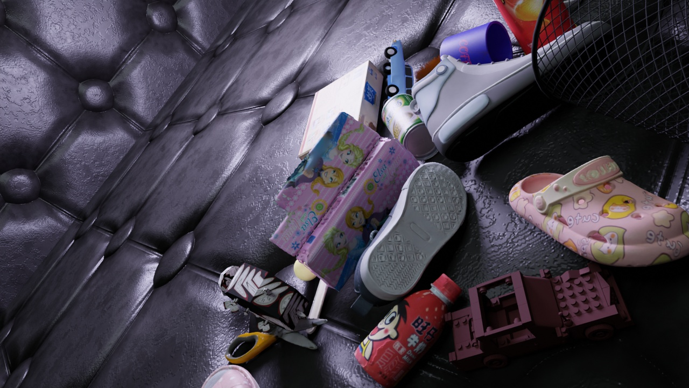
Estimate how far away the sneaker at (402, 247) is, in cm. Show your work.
Edge pixels: (452, 169), (363, 315)
Real size parallel to the image plane ≈ 22.0 cm
Size in the image = √((452 - 363)² + (315 - 169)²) = 171 px
Focal length ≈ 490 px
Depth = focal length × real size / size in the image = 490 × 22.0 / 171 = 63.0 cm
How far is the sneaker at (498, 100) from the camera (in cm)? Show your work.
Edge pixels: (433, 143), (609, 24)
Real size parallel to the image plane ≈ 29.0 cm
Size in the image = √((609 - 433)² + (143 - 24)²) = 212 px
Depth = focal length × real size / size in the image = 490 × 29.0 / 212 = 67.0 cm
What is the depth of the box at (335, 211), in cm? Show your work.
Edge pixels: (394, 139), (311, 272)
Real size parallel to the image plane ≈ 22.4 cm
Size in the image = √((394 - 311)² + (272 - 139)²) = 157 px
Depth = focal length × real size / size in the image = 490 × 22.4 / 157 = 69.9 cm
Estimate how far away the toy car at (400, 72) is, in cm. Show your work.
Edge pixels: (397, 39), (401, 94)
Real size parallel to the image plane ≈ 9.9 cm
Size in the image = √((401 - 397)² + (94 - 39)²) = 55 px
Depth = focal length × real size / size in the image = 490 × 9.9 / 55 = 88.2 cm
